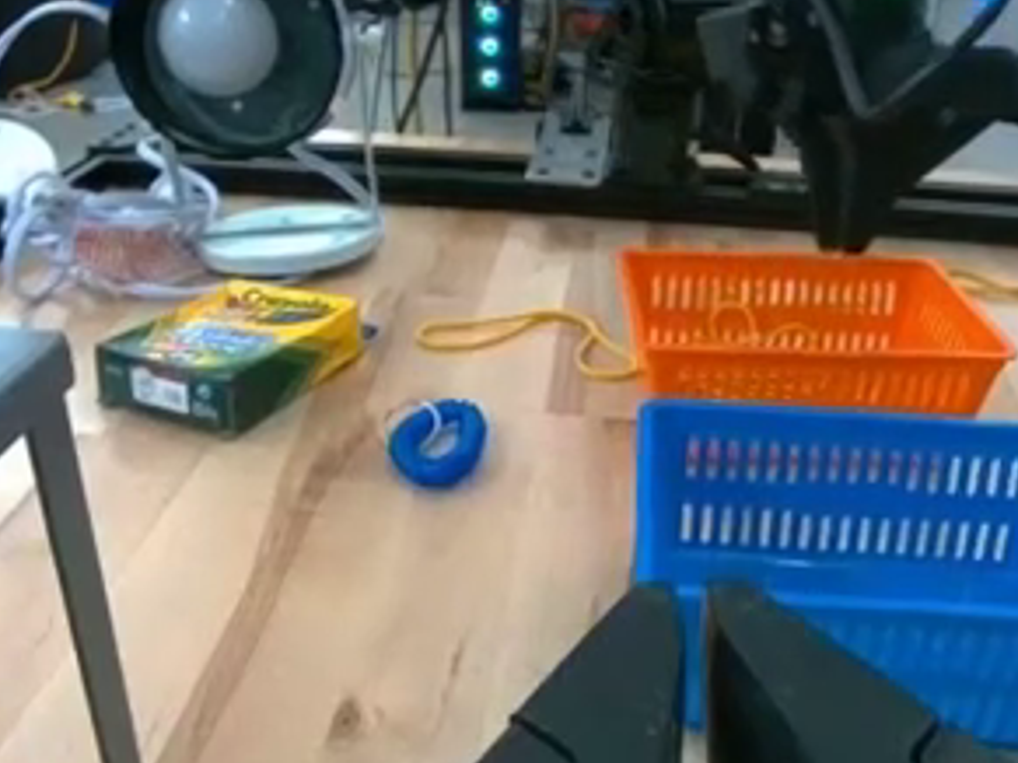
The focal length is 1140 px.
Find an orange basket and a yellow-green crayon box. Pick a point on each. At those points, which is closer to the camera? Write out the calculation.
Orange basket: pixel (802, 320), depth ≈ 56.4 cm
Yellow-green crayon box: pixel (218, 362), depth ≈ 46.9 cm
Depths: 46.9 < 56.4
Answer: yellow-green crayon box
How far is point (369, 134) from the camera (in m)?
0.745
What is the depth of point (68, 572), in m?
0.242
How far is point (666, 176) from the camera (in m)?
0.737
